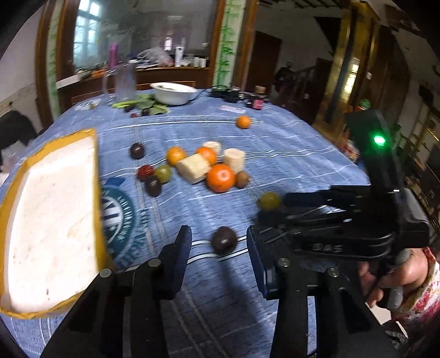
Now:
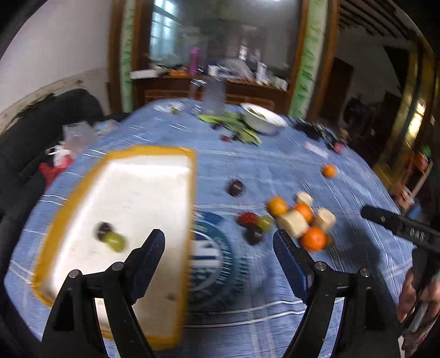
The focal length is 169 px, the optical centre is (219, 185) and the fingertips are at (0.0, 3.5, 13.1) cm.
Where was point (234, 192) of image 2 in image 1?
[136, 155]
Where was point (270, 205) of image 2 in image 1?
[168, 156]
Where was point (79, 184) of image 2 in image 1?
[7, 194]
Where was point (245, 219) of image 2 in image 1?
[141, 172]
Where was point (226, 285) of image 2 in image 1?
[128, 240]
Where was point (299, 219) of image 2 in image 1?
[199, 160]
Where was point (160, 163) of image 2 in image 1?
[71, 151]
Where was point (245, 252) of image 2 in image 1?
[146, 204]
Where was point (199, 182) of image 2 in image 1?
[106, 157]
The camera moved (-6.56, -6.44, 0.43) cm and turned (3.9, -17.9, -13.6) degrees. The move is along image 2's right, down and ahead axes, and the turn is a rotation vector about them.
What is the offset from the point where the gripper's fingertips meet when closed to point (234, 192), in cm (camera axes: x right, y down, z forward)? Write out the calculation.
In image 1: (136, 155)
Lens distortion: too large to triangulate
Depth by eye ≈ 27.4 cm
Right of the camera ≈ 2.6 cm
Down from the camera ≈ 1.1 cm
From the fingertips = (right, down, depth) − fingertips = (2.6, 1.1, 27.4) − (0.0, 3.5, 13.1) = (2.6, -2.4, 14.3) cm
Would the fingertips close on that exact spot? no
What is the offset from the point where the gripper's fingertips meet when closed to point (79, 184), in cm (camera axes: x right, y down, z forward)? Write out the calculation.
In image 1: (7, 194)
Lens distortion: too large to triangulate
Depth by eye ≈ 20.5 cm
Right of the camera ≈ -22.5 cm
Down from the camera ≈ -0.2 cm
From the fingertips = (right, down, depth) − fingertips = (-22.5, -0.2, 20.5) − (0.0, 3.5, 13.1) = (-22.5, -3.7, 7.4) cm
Would the fingertips close on that exact spot? no
